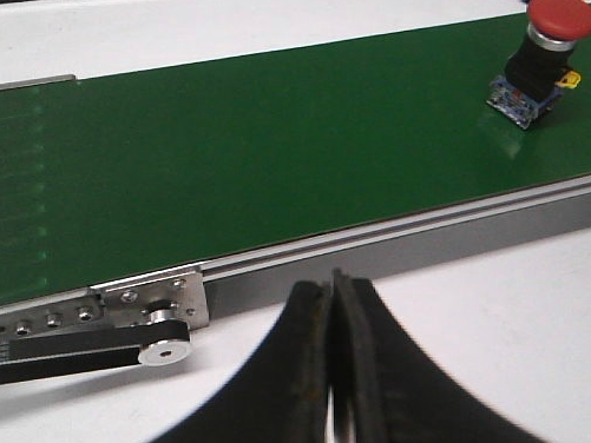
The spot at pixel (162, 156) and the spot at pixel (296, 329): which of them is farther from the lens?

the spot at pixel (162, 156)

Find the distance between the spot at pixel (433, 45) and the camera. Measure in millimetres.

398 millimeters

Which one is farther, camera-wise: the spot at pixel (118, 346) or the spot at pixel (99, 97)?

the spot at pixel (99, 97)

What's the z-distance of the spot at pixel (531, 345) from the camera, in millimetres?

351 millimeters

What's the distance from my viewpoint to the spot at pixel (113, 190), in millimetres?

326 millimeters

